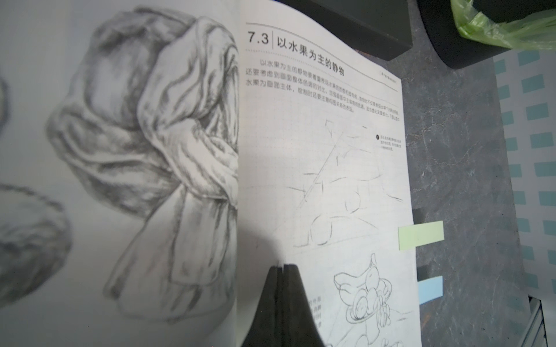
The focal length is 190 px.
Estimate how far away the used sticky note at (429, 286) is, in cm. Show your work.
True size ~ 2.3 cm
Opposite edges: (428, 278), (433, 299)
Size in the image = sqrt((433 - 428)**2 + (299 - 278)**2) = 22 px
Distance from the camera = focal length * true size / size in the image = 190 * 2.3 / 22 = 19.9 cm
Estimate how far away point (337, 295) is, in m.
0.127
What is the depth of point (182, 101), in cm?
6.6
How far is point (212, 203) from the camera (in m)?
0.072
